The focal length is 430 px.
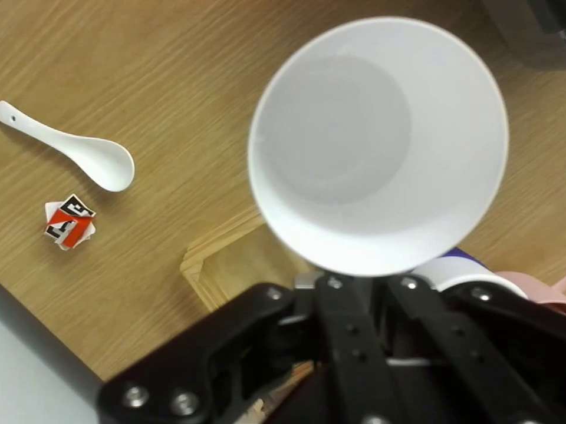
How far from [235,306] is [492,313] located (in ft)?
0.22

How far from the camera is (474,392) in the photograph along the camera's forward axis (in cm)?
7.8

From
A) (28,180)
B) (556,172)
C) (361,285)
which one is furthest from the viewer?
(556,172)

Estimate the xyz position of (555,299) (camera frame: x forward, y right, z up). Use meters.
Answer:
(0.399, 0.247, -0.080)

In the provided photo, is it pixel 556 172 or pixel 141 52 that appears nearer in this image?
pixel 141 52

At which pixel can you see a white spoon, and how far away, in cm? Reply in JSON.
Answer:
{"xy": [65, 143], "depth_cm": 38.5}

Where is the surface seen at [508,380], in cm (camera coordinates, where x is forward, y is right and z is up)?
(8.0, 4.1, -3.1)

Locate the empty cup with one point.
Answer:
(378, 111)

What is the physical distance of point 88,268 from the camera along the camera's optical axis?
0.43 metres

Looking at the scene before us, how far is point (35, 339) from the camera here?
53.6 cm

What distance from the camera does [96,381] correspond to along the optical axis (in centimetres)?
57.5

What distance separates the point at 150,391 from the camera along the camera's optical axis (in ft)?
0.28

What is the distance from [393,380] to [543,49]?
325 mm

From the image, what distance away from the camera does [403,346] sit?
122 mm

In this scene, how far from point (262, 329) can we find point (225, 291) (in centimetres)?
34.7

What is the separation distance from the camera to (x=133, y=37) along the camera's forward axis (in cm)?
37.5

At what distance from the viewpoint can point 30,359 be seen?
515mm

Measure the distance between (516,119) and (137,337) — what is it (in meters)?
0.45

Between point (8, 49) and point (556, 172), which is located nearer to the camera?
point (8, 49)
